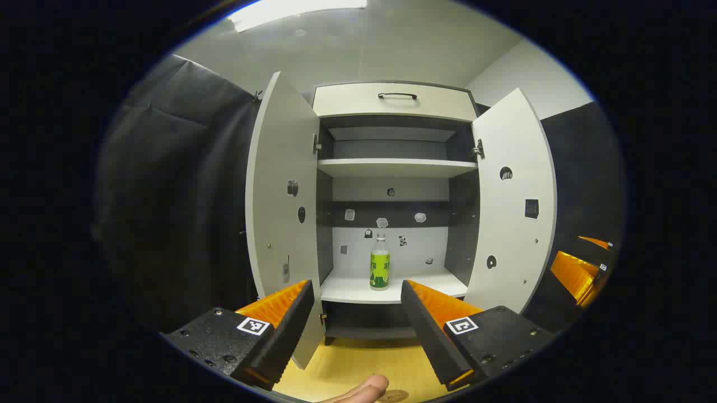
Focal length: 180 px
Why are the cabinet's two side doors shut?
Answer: They aren't shut; both are open.
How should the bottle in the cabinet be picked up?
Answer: Grip it gently around the middle from both sides and keep it upright as you lift it off the shelf.
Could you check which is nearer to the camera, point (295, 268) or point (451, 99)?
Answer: Looking at point (295, 268) and point (451, 99), the camera sits closer to point (295, 268).
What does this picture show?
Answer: A wide-angle view from a gripper with orange and black jaws facing an open white cabinet that has a bottle with a green label standing on one of its shelves.
